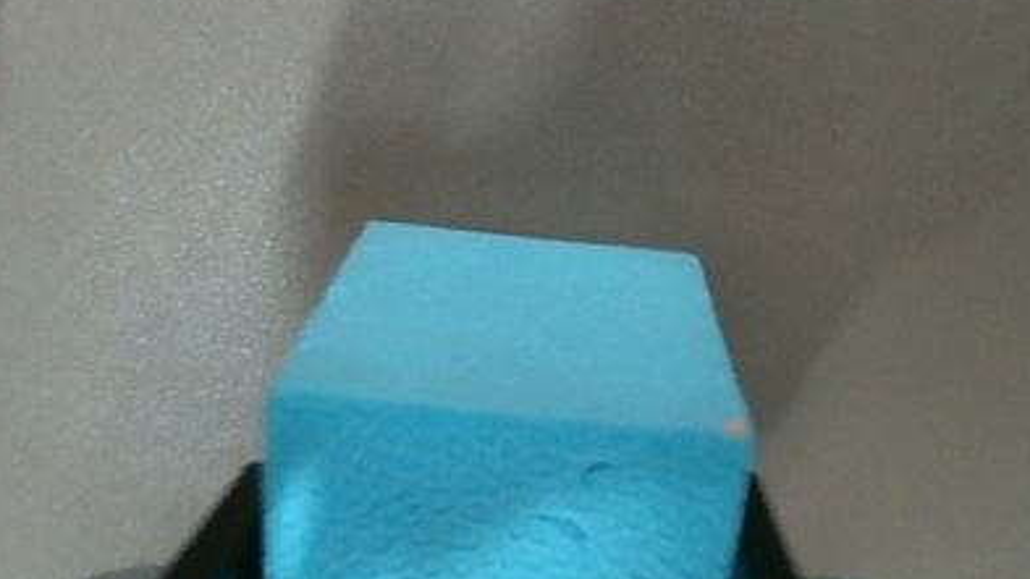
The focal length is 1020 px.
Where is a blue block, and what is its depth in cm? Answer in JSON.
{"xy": [512, 462], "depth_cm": 12.3}
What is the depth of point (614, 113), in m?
0.174
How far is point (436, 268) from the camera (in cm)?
16.1
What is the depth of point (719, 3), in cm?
16.9
